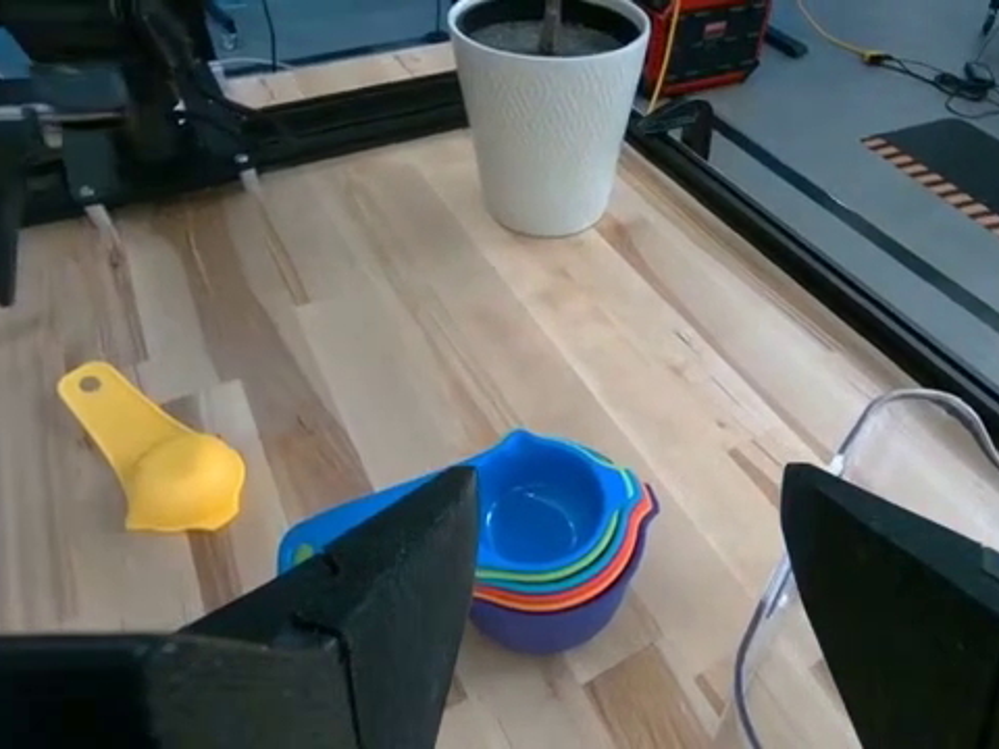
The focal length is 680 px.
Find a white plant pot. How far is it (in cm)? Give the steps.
Position in the image: (546, 102)
Edge pixels: (469, 118), (627, 118)
Size in the image = 627 - 469 = 158 px
Real size ≈ 10.6 cm
Distance = focal length * real size / size in the image = 680 * 10.6 / 158 = 45.6 cm
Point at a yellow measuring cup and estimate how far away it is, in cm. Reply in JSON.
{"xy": [180, 471], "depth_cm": 32.6}
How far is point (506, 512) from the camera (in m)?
0.29
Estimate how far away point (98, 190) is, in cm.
48.0
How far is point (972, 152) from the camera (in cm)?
242.0
